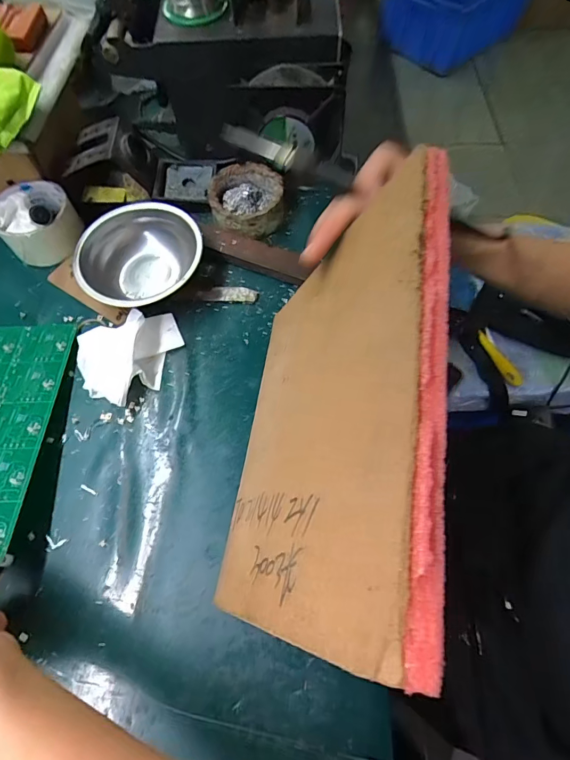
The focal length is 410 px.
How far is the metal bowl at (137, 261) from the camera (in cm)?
42.5
